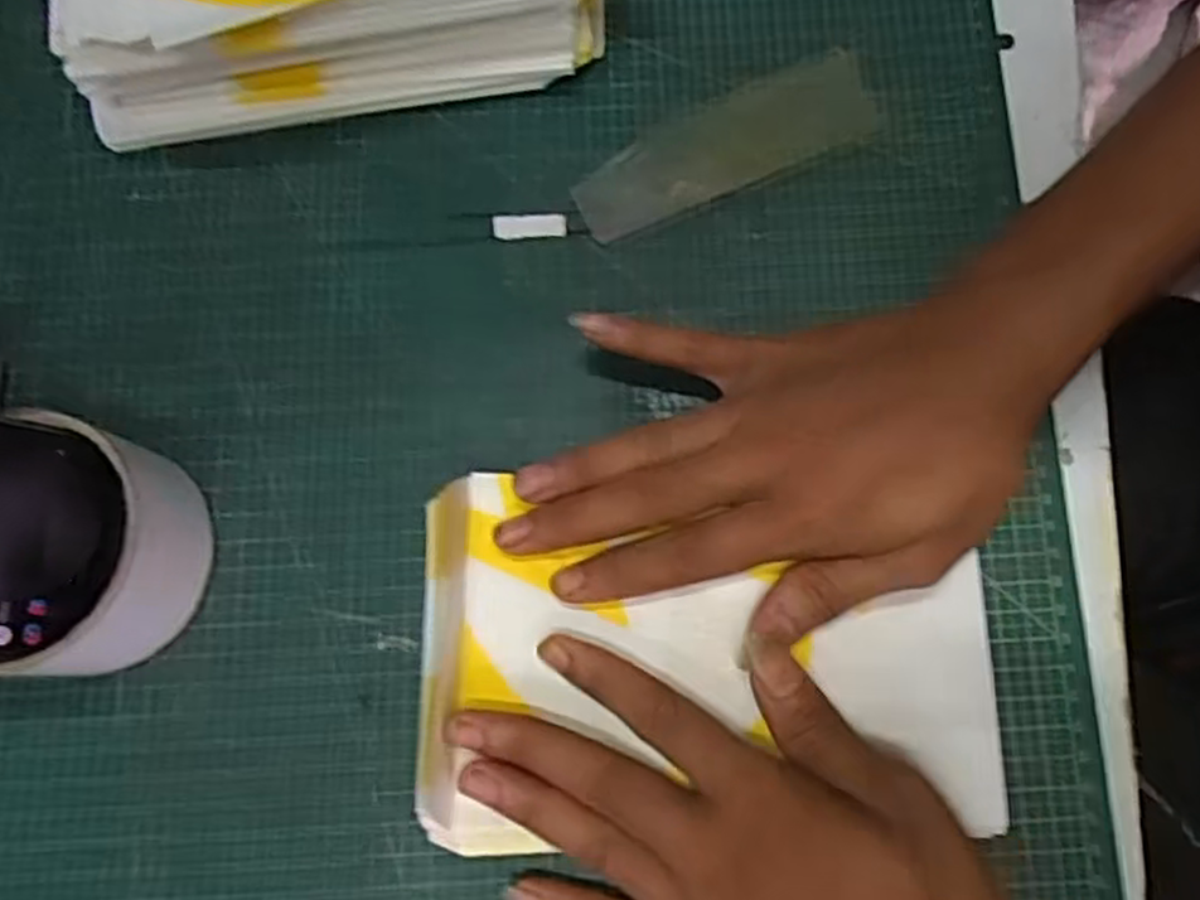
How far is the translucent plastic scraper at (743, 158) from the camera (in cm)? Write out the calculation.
Endpoints: (572, 207), (870, 88)
Real size ≈ 12.9 cm
Size in pixels = √((870 − 572)² + (207 − 88)²) = 321 px
Focal length ≈ 920 px
Depth = focal length × real size / size in pixels = 920 × 12.9 / 321 = 37.0 cm
